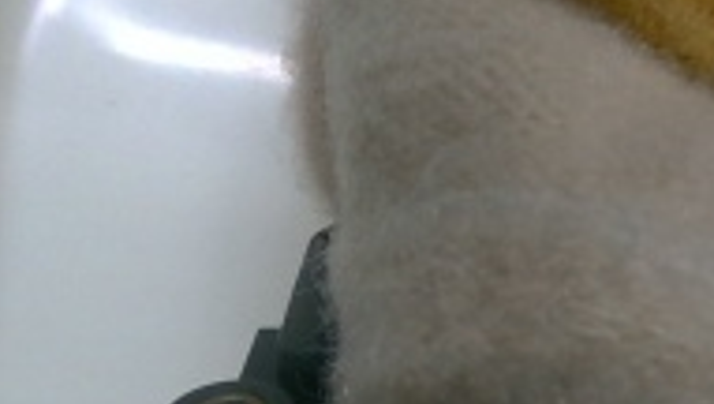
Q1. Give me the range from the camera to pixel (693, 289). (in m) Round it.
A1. 0.07

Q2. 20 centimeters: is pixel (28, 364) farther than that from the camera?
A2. No.

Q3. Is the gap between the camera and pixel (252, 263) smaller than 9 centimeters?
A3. No.

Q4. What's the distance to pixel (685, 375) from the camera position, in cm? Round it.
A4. 6

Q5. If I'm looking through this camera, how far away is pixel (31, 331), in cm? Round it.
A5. 15

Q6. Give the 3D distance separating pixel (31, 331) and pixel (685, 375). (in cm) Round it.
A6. 12

